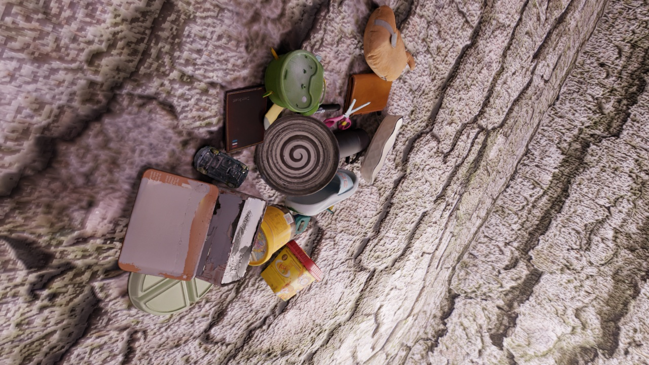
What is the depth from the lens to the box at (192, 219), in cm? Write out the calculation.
Opposite edges: (130, 217), (251, 252)
Physical size across the view ≈ 23.0 cm
Apparent size = sqrt((251 - 130)^2 + (252 - 217)^2) = 126 px
Focal length ≈ 470 px
Distance from the camera = focal length * physical size / apparent size = 470 * 23.0 / 126 = 85.8 cm
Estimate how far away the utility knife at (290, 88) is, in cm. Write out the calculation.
Opposite edges: (272, 48), (272, 123)
Physical size across the view ≈ 15.2 cm
Apparent size = 123 - 48 = 75 px
Distance from the camera = focal length * physical size / apparent size = 470 * 15.2 / 75 = 95.3 cm
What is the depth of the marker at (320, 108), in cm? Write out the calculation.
Opposite edges: (299, 113), (340, 107)
Physical size across the view ≈ 9.5 cm
Apparent size = sqrt((340 - 299)^2 + (113 - 107)^2) = 41 px
Distance from the camera = focal length * physical size / apparent size = 470 * 9.5 / 41 = 108.9 cm
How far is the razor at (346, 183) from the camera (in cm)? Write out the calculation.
Opposite edges: (346, 173), (332, 213)
Physical size across the view ≈ 11.6 cm
Apparent size = sqrt((346 - 332)^2 + (213 - 173)^2) = 42 px
Distance from the camera = focal length * physical size / apparent size = 470 * 11.6 / 42 = 129.8 cm
